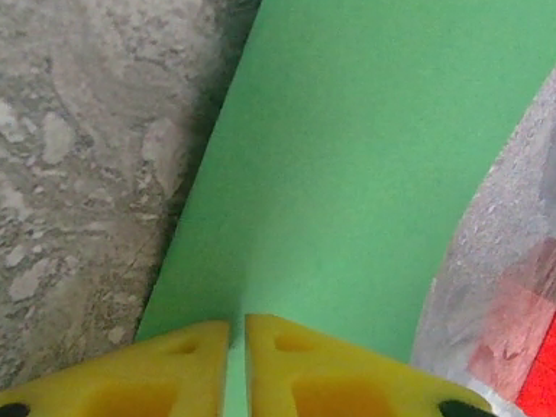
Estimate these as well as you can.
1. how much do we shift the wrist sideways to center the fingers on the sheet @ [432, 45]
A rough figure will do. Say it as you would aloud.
Right thirty-five millimetres
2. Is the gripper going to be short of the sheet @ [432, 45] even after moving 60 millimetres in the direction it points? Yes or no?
No
